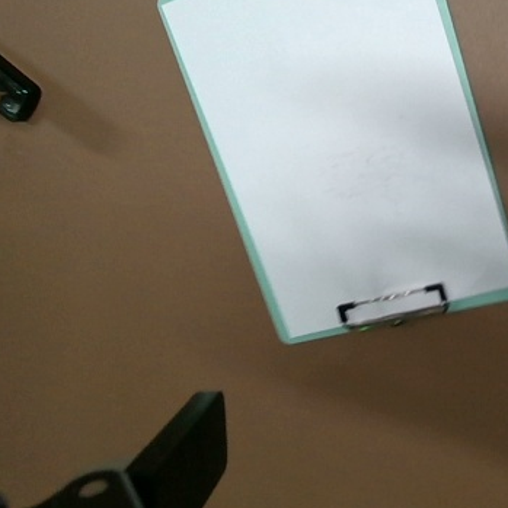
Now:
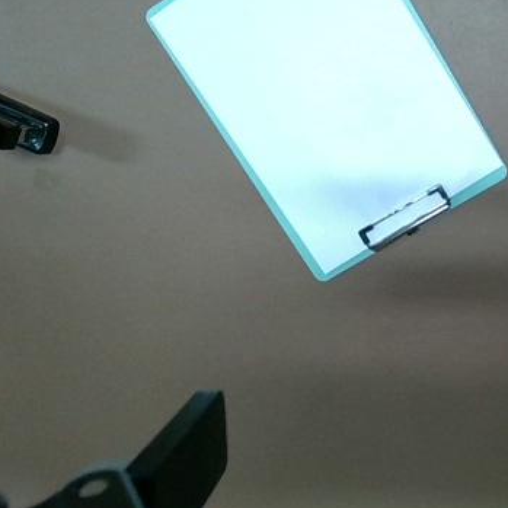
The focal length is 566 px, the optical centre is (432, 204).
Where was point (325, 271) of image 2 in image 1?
[291, 334]
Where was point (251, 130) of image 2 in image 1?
[246, 160]
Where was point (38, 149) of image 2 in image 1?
[13, 115]
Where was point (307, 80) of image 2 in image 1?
[322, 124]
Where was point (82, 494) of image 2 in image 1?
on the gripper
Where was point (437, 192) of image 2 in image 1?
[437, 291]
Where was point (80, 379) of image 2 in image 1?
[13, 360]
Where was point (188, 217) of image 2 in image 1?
[158, 233]
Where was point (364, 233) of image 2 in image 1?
[343, 310]
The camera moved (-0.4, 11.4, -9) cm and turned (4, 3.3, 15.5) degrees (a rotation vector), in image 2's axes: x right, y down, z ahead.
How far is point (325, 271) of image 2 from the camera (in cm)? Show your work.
In image 1: (291, 334)
Lens distortion: small
Without the rotation = (291, 334) rotated by (-4, -3.3, -15.5) degrees = (300, 417)
Disparity in y = 417 − 271 = 146 px
Pixels from centre = 417 − 204 = 213 px
Depth = (focal length × move down − pixels from centre × move ahead) ÷ disparity = (566 × 11.4 − 213 × (-9)) ÷ 146 = (6452.4 − (-1917)) ÷ 146 = 8369.4 ÷ 146 = 57.3 cm
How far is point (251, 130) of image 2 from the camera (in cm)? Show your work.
In image 1: (246, 160)
Lens distortion: small
Without the rotation = (246, 160) rotated by (-4, -3.3, -15.5) degrees = (210, 255)
Disparity in y = 255 − 130 = 125 px
Pixels from centre = 255 − 204 = 51 px
Depth = (focal length × move down − pixels from centre × move ahead) ÷ disparity = (566 × 11.4 − 51 × (-9)) ÷ 125 = (6452.4 − (-459)) ÷ 125 = 6911.4 ÷ 125 = 55.3 cm
